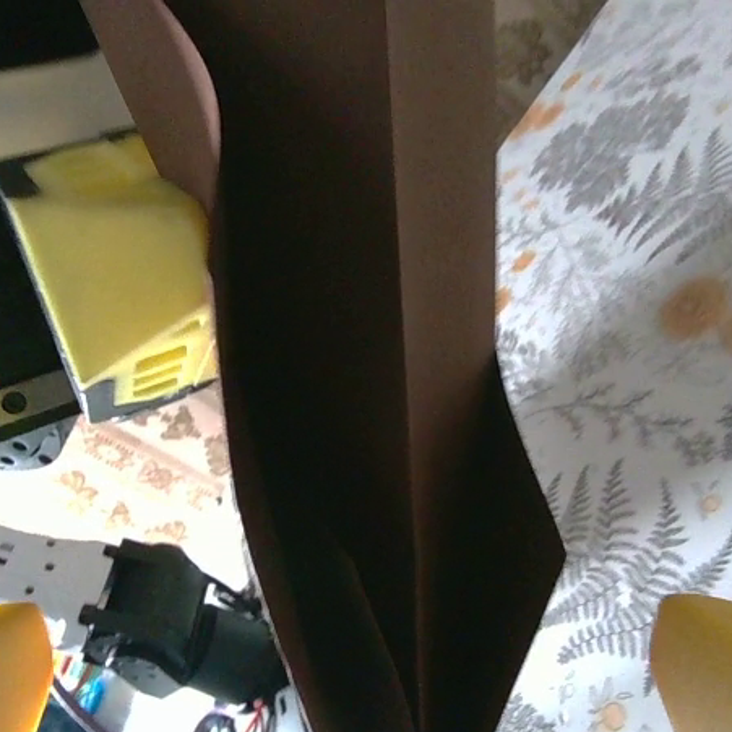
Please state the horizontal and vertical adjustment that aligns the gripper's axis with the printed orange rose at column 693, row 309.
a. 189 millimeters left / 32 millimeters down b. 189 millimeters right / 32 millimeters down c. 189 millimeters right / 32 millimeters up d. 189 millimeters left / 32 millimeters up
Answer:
b.
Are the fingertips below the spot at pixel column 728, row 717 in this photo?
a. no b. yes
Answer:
a.
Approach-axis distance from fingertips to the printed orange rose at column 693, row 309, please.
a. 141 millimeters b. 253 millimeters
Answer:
b.
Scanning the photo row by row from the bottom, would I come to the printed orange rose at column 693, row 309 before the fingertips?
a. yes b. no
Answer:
b.
